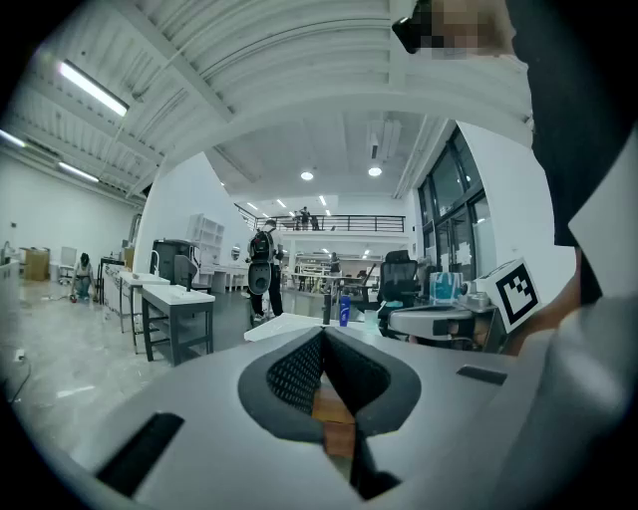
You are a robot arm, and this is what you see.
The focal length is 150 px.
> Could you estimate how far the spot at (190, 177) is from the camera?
It's roughly 255.1 centimetres from the lens.
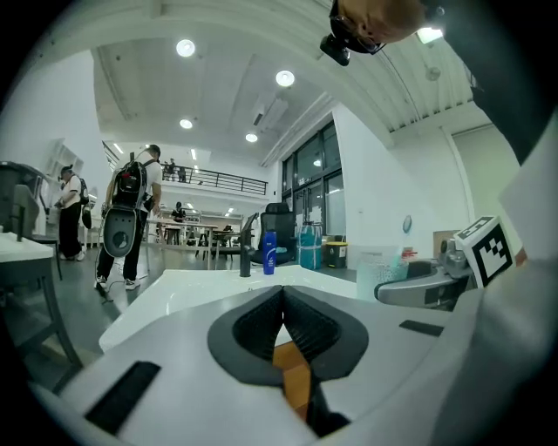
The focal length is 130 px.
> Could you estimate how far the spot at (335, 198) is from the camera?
It's roughly 349.0 centimetres from the lens.
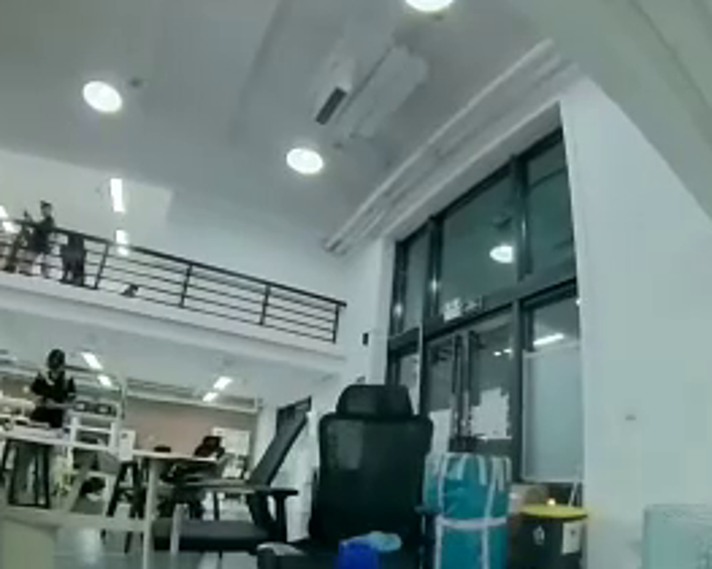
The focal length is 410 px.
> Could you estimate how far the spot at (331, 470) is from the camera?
It's roughly 159.0 centimetres from the lens.
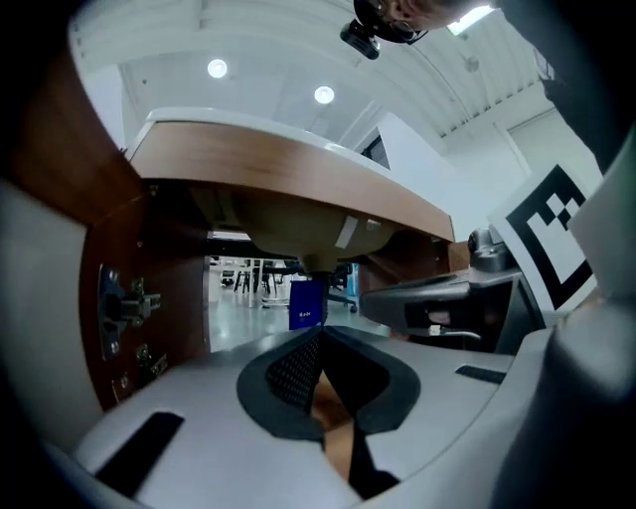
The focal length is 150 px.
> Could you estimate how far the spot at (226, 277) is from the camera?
It's roughly 513.9 centimetres from the lens.
